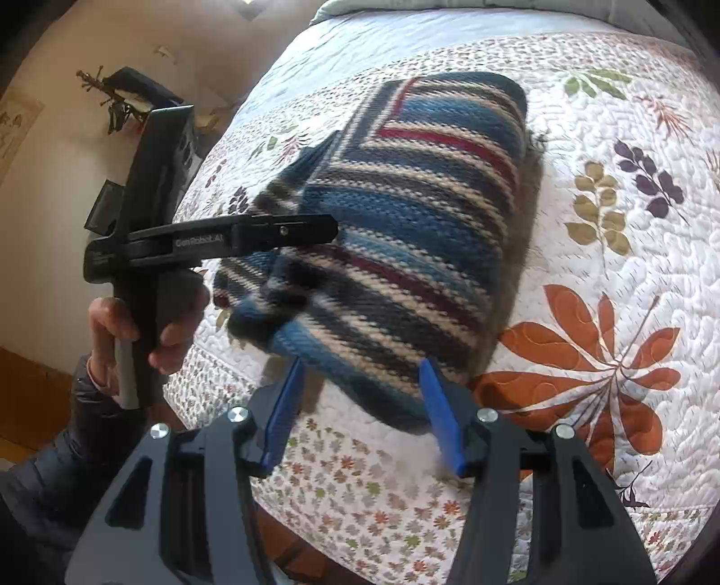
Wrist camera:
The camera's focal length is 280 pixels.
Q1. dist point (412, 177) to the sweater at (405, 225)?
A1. 3.5 cm.

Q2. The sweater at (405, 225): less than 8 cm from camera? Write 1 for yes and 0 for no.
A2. 0

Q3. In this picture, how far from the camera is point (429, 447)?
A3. 17.9 cm.

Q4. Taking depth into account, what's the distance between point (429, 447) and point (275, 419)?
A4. 14.7 cm.

